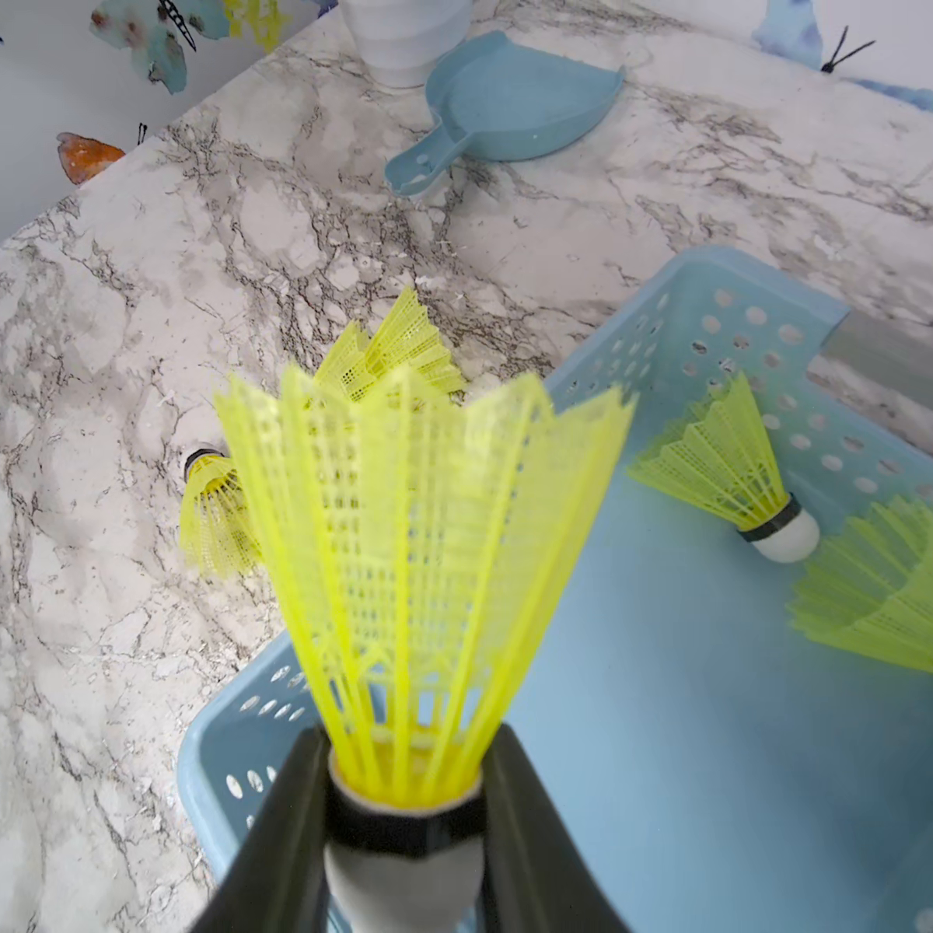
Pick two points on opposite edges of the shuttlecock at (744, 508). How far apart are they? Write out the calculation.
True span ≈ 7.9 cm
Opposite edges: (684, 419), (780, 562)
Apparent span = √((780 − 684)² + (562 − 419)²) = 172 px
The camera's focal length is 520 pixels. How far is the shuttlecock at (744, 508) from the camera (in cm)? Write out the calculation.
Distance from the camera = focal length × true span / apparent span = 520 × 7.9 / 172 = 23.9 cm
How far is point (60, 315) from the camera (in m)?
0.422
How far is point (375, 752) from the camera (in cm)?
7.4
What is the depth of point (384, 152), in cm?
42.6
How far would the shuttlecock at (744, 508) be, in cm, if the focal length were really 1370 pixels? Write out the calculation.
Distance from the camera = focal length × true span / apparent span = 1370 × 7.9 / 172 = 62.9 cm
